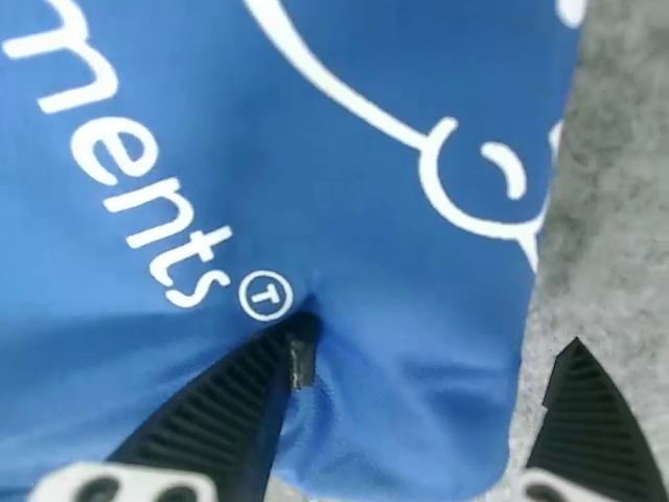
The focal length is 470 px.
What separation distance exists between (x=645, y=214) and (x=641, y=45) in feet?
0.134

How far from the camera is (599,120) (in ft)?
0.341

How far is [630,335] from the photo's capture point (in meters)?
0.136

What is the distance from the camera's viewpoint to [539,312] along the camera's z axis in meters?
0.129

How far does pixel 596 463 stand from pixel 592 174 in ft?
0.209

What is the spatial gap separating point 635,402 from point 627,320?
36mm

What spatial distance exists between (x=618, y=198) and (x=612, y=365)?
2.24 inches

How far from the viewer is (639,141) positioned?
10.7 centimetres

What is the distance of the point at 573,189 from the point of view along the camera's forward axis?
11.2 cm

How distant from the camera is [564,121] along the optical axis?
0.340 ft

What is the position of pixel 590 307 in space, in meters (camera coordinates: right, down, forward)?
(0.067, 0.015, 0.130)

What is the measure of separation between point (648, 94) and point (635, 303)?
0.058 m

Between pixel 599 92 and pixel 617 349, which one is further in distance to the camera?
pixel 617 349

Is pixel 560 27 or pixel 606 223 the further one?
pixel 606 223

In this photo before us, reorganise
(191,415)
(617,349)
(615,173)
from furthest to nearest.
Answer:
(617,349) > (615,173) > (191,415)

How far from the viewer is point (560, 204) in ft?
0.373

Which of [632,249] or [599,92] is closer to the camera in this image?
[599,92]

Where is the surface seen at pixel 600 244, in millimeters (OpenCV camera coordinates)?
(65, -2, 120)

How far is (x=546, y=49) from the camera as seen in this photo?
0.305 feet

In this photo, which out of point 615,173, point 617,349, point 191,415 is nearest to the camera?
point 191,415

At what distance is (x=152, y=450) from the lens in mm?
79

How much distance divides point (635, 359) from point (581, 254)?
45 millimetres

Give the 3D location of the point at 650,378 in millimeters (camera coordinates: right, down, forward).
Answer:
(94, 39, 146)
